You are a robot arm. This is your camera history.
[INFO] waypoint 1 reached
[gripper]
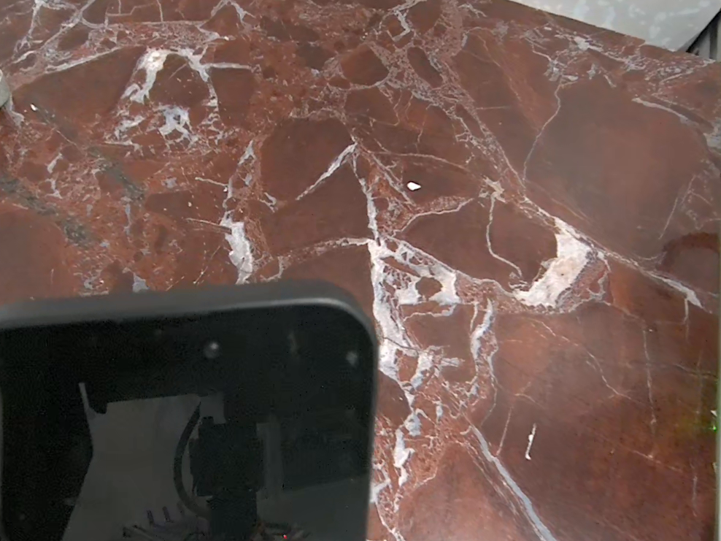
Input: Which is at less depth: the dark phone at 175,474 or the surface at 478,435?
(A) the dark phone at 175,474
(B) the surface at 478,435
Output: A
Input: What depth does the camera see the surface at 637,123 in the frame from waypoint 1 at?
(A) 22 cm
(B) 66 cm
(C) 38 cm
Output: C
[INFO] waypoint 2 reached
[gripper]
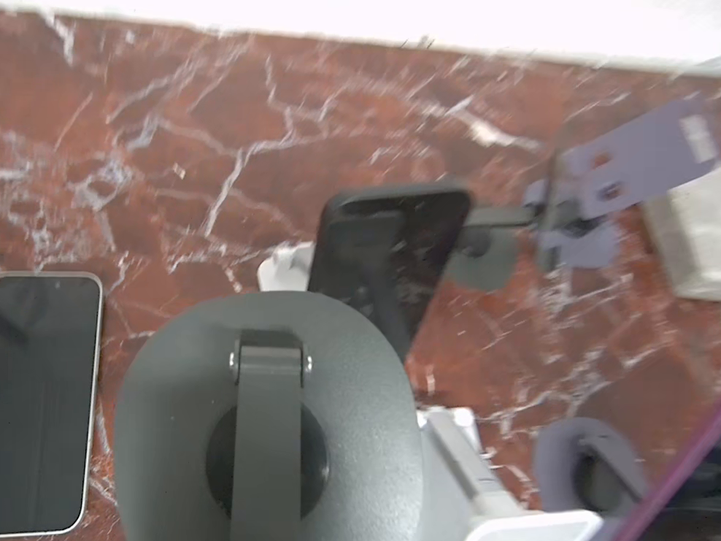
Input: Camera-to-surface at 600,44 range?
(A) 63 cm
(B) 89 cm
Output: A
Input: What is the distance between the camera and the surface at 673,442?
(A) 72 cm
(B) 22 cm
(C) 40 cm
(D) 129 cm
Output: C
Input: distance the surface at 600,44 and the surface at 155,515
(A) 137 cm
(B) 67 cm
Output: B
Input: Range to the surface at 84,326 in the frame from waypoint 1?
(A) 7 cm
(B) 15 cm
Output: A
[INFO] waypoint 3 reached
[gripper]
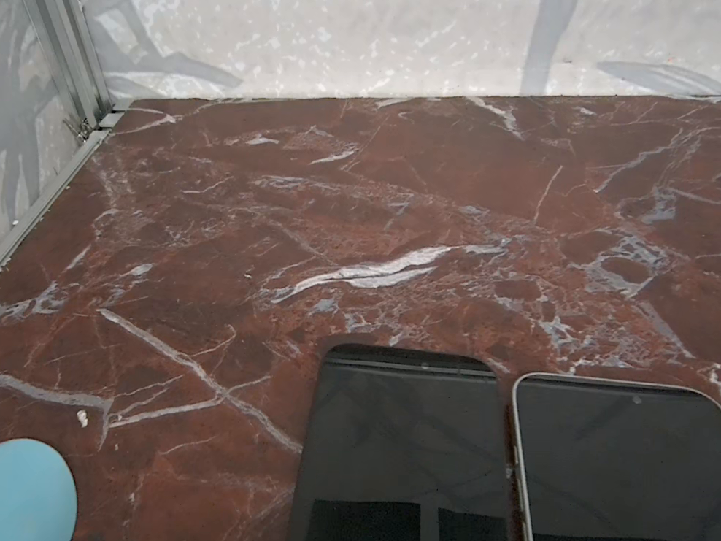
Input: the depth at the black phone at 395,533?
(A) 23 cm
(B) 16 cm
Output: B
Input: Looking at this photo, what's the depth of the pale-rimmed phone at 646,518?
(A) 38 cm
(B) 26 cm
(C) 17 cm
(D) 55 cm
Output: C
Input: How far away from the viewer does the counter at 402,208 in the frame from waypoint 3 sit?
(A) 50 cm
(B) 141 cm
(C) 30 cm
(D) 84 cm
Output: C
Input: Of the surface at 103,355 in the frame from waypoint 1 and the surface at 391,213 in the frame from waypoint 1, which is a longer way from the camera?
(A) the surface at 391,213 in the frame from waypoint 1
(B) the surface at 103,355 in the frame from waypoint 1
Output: A
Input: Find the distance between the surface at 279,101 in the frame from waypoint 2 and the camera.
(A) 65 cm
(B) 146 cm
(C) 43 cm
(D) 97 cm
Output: C
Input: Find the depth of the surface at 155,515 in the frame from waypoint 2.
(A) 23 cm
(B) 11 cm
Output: B
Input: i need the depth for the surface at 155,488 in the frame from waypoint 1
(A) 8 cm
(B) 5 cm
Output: A
